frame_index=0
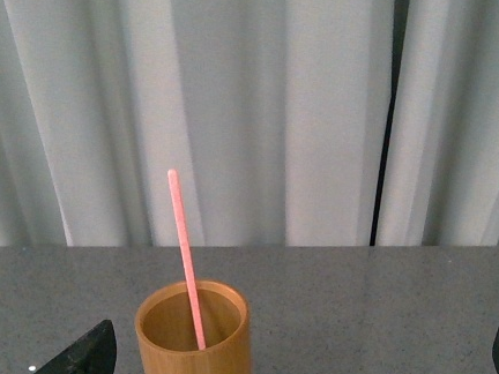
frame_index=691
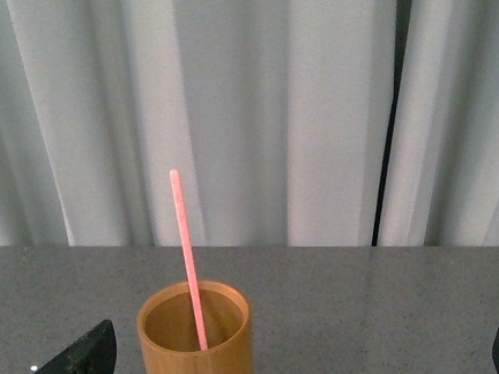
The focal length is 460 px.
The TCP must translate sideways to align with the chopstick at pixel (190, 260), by 6.1 centimetres to the left.
